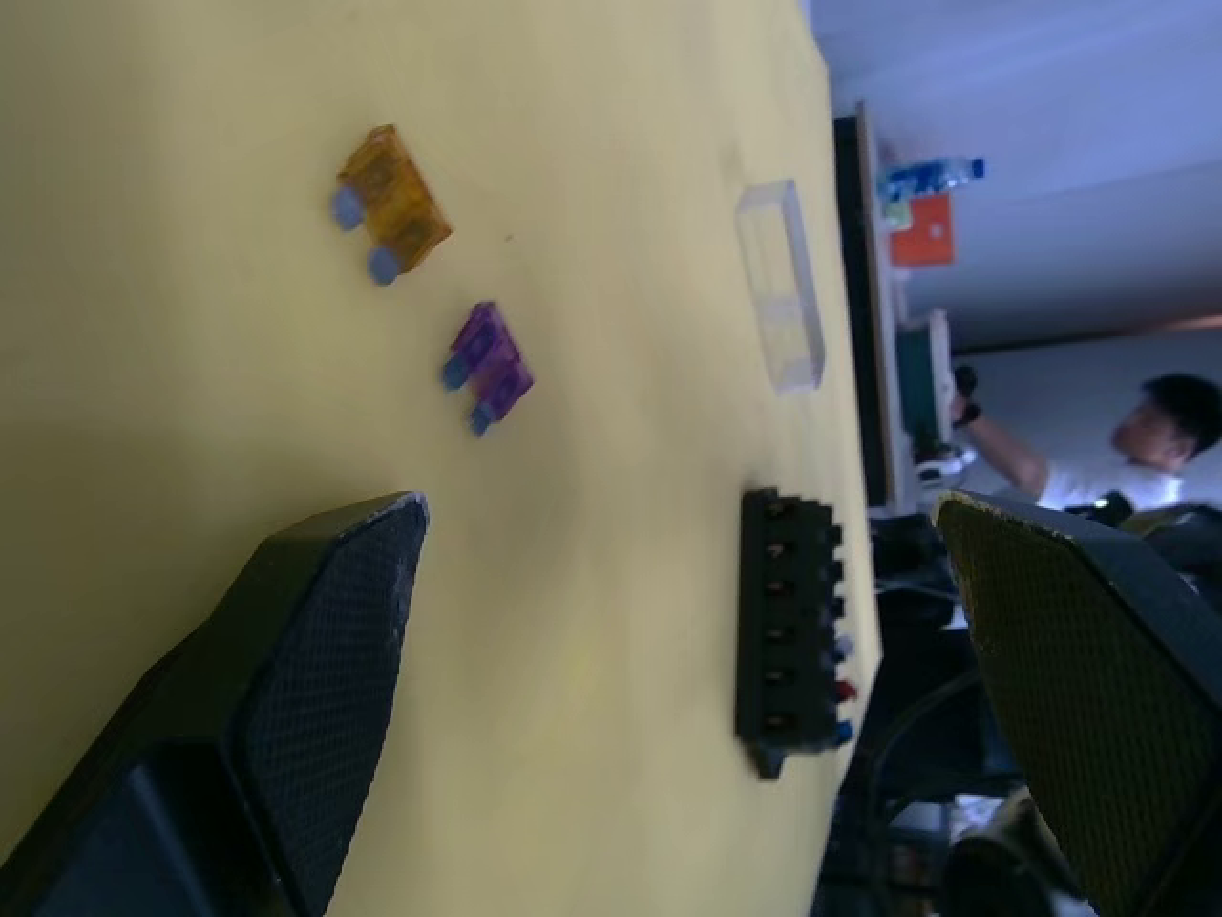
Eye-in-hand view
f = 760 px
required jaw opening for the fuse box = 3.5 cm.
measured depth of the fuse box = 27.0 cm.
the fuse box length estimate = 9.3 cm.
